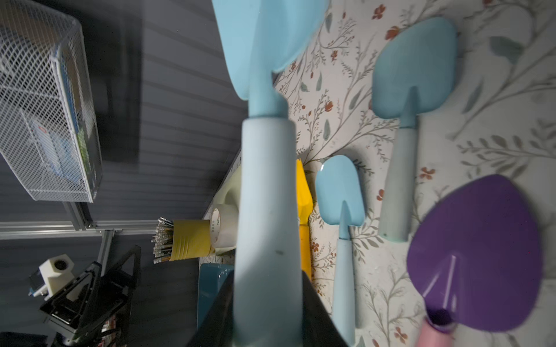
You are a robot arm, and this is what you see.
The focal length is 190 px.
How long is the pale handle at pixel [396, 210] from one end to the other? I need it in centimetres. 10
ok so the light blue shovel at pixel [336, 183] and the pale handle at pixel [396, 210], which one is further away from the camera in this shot light blue shovel
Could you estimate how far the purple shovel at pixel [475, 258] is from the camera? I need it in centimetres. 14
